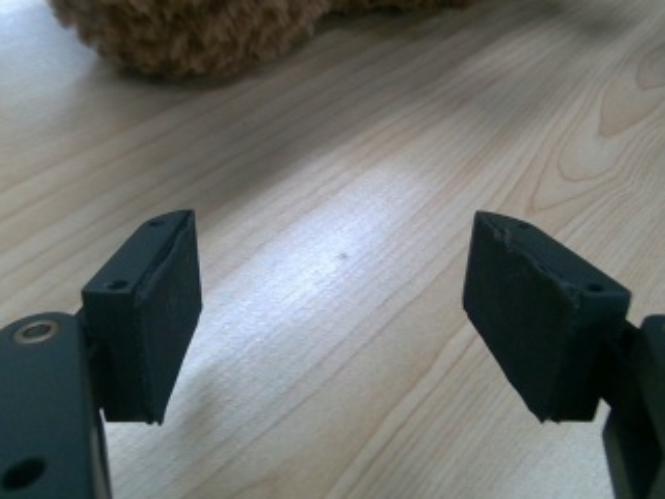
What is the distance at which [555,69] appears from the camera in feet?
0.806

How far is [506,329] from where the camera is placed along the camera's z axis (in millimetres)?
91

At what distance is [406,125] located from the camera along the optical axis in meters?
0.202

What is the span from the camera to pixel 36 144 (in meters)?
0.162

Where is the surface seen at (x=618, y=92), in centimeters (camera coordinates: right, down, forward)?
(15.0, -8.2, 24.4)

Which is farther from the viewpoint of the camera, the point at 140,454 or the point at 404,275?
the point at 404,275

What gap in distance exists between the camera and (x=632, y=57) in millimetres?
266

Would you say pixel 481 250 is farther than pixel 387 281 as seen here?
No

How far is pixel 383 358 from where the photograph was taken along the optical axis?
143 mm

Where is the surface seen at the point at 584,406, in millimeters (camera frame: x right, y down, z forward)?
(43, 27, 78)

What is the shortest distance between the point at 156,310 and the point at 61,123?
0.437 feet

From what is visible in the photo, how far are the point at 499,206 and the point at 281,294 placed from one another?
0.321 ft

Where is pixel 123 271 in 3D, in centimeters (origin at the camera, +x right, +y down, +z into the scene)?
(-3.6, 0.4, 7.5)

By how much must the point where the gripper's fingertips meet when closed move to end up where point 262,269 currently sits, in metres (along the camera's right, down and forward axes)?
(-0.022, 0.011, 0.044)

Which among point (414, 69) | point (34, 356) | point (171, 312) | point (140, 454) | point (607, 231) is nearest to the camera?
point (34, 356)

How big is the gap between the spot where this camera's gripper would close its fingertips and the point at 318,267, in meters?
0.050

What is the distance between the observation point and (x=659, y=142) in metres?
0.227

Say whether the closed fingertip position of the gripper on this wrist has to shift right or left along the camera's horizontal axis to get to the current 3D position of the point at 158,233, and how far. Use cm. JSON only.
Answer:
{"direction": "left", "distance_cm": 3.4}

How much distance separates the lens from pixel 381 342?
14.6 cm

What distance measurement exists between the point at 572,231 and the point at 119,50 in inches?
7.67

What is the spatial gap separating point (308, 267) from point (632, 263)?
12.9 centimetres

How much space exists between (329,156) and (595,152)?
0.415ft

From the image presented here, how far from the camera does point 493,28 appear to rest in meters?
0.258

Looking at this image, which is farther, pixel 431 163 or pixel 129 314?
pixel 431 163

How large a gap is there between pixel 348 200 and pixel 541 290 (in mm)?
103

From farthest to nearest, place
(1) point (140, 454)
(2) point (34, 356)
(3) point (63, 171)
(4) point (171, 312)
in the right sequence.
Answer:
1. (3) point (63, 171)
2. (1) point (140, 454)
3. (4) point (171, 312)
4. (2) point (34, 356)

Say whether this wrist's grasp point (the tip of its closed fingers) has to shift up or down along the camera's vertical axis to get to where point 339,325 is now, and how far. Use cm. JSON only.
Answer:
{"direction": "down", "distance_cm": 2.9}
